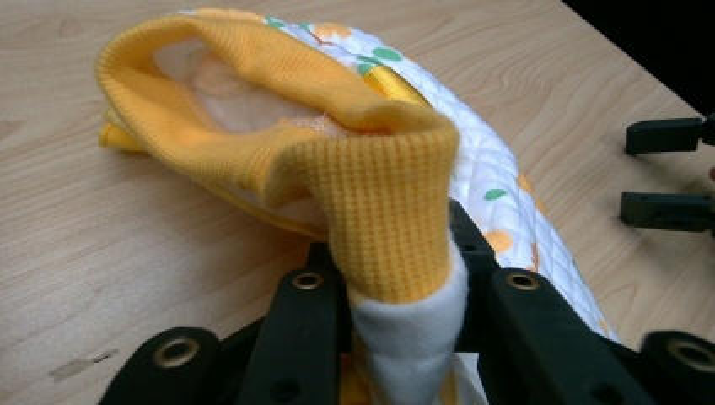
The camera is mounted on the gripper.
[request] In this picture, how far from the camera is pixel (564, 157)? [millimetres] No need to be exact.
[reply] 248
[request] Please report the distance between the lens and pixel (117, 76). [millimetres] No need to be exact.
[reply] 92
[request] closer to camera: pixel (236, 46) or pixel (592, 201)?
[reply] pixel (236, 46)
[request] Taking 200 mm as the threshold, is pixel (54, 286) beyond it from the camera?
[reply] no
